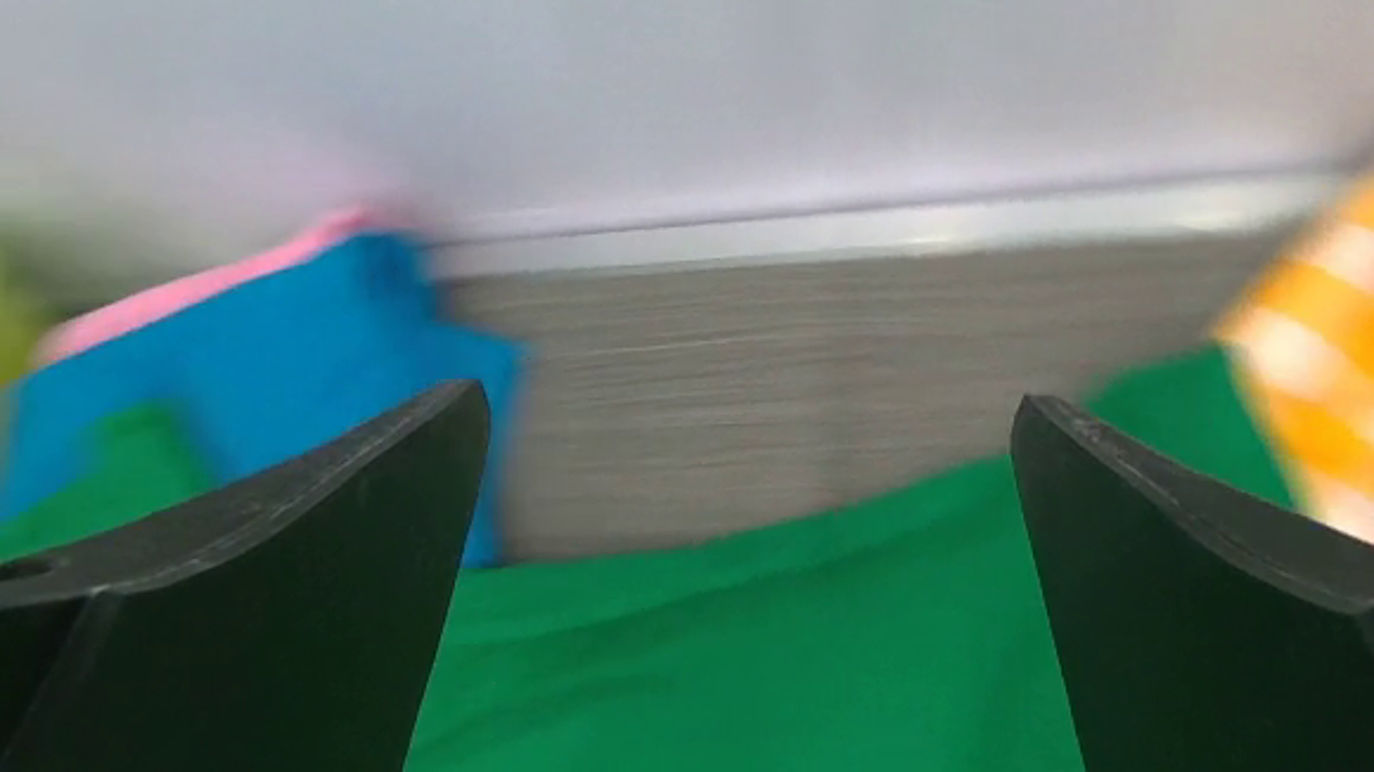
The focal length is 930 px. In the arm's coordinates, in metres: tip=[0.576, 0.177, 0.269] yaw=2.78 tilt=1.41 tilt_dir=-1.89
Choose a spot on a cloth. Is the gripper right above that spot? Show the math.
Cloth: at (287, 361)
Going straight down, the gripper lands at: (915, 659)
Offset right in the picture ≈ -0.264 m
Offset up in the picture ≈ 0.126 m
Picture right, in the arm's axes = (cos(yaw), sin(yaw)) = (cos(2.78), sin(2.78)) = (-0.935, 0.354)
Picture up, in the arm's axes = (-sin(yaw), cos(yaw)) = (-0.354, -0.935)
Move = offset right · picture right + offset up · picture up = -0.264 · (-0.935, 0.354) + 0.126 · (-0.354, -0.935) = (0.202, -0.211) m
Goal = tip + move = (0.576, 0.177) + (0.202, -0.211) = (0.778, -0.034) m
Distance to move = √(0.202² + (-0.211)²) = 0.292 m
Lined up (within 0.02 m)? 0.292 ≥ 0.02, so no
